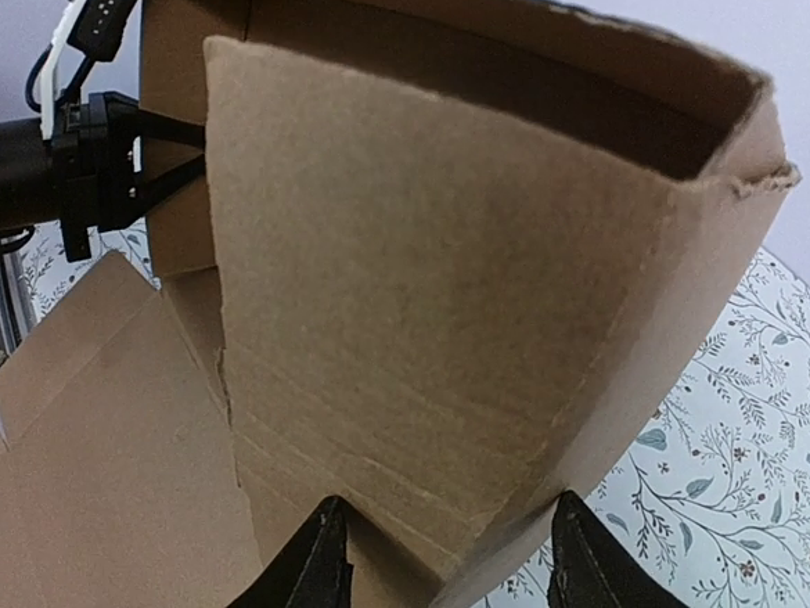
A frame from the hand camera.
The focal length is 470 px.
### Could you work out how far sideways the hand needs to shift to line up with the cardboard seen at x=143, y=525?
The off-center distance of the cardboard seen at x=143, y=525 from the gripper centerline is 6.1 in left.

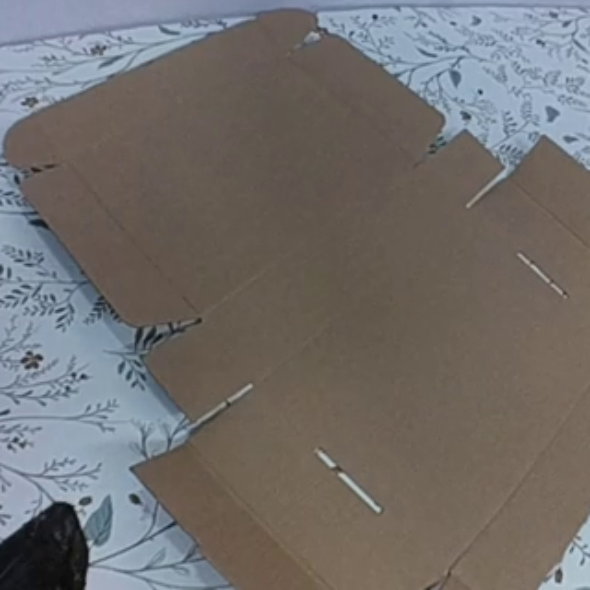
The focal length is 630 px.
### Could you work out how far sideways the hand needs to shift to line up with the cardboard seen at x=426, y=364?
The off-center distance of the cardboard seen at x=426, y=364 from the gripper centerline is 2.1 in right.

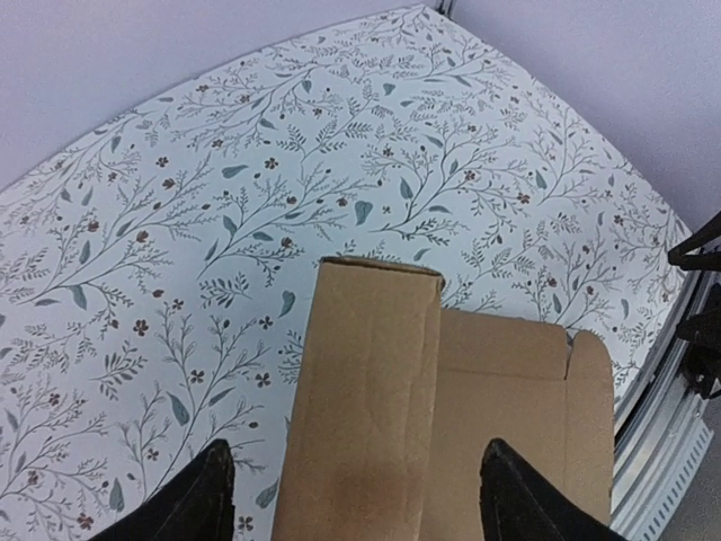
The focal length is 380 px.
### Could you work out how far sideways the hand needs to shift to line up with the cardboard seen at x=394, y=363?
The off-center distance of the cardboard seen at x=394, y=363 from the gripper centerline is 0.6 in right.

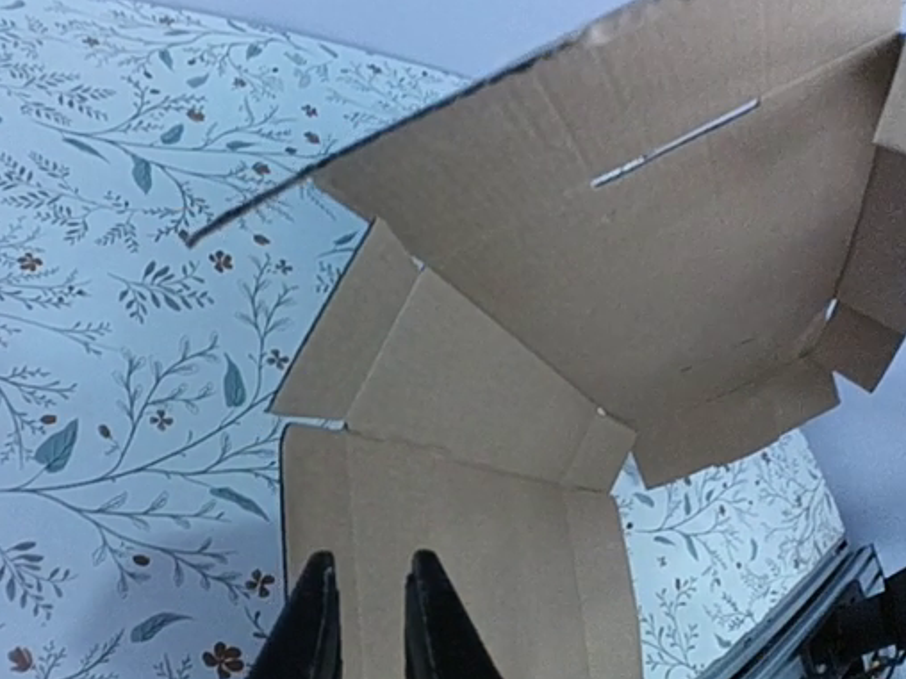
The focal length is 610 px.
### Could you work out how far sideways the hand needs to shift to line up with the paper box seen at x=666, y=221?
The off-center distance of the paper box seen at x=666, y=221 from the gripper centerline is 4.1 in right.

